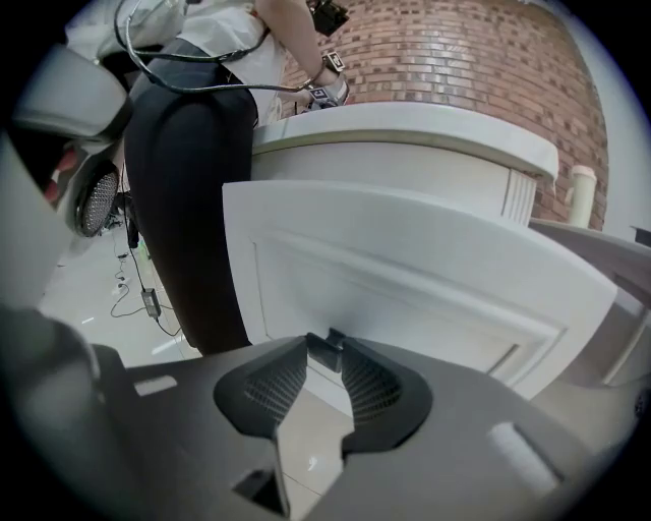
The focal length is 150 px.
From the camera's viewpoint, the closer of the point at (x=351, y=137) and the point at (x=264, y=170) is the point at (x=351, y=137).
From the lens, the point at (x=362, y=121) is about 17.3 cm away.
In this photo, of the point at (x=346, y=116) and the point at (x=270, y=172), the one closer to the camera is the point at (x=346, y=116).
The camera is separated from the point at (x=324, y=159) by 25.6 cm.
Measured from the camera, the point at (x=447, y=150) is 15.4 cm away.
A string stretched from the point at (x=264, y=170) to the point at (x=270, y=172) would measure 2.3 cm.
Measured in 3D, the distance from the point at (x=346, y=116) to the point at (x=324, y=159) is 8.7 cm.
